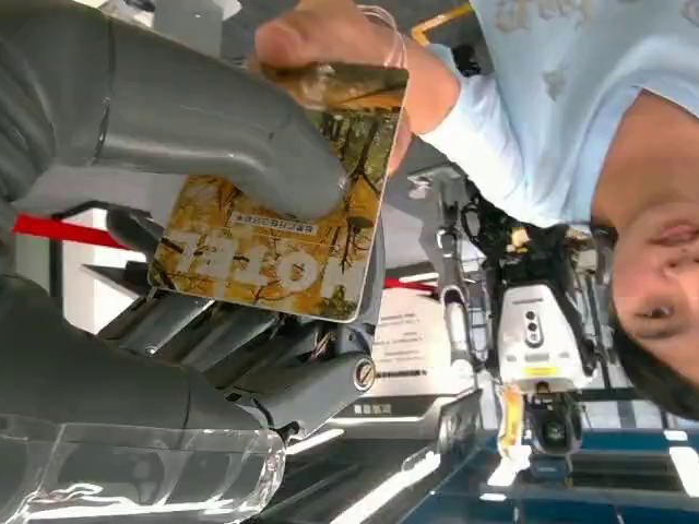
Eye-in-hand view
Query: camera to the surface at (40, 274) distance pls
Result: 345.3 centimeters.
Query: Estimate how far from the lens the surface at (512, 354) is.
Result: 175.3 centimeters.
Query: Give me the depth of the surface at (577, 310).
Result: 173.1 centimeters.
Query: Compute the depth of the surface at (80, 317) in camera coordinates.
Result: 335.0 centimeters.
